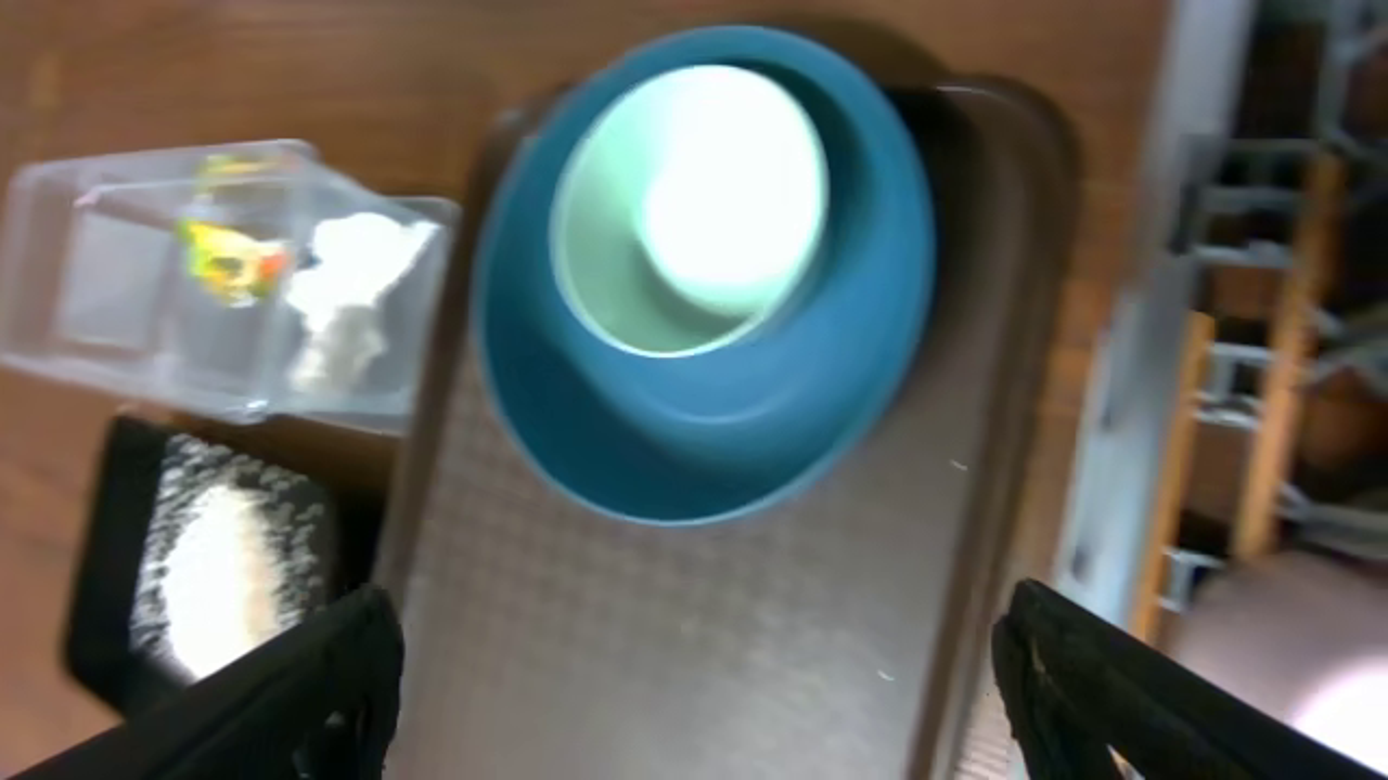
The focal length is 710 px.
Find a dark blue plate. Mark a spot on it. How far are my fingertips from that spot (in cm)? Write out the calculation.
Where the fingertips would meet: pixel (686, 645), depth: about 9.5 cm
Dark blue plate: pixel (682, 440), depth: about 31.8 cm
Forward = object depth - fingertip depth = 31.8 - 9.5 = 22.3 cm
Right of the fingertips: about -0.2 cm
Down from the fingertips: about -1.1 cm
Distance = sqrt(forward^2 + right^2 + down^2) = sqrt(22.3^2 + (-0.2)^2 + (-1.1)^2) = 22.3 cm
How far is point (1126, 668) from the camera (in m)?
0.073
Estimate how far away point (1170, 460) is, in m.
0.170
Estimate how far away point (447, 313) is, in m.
0.390
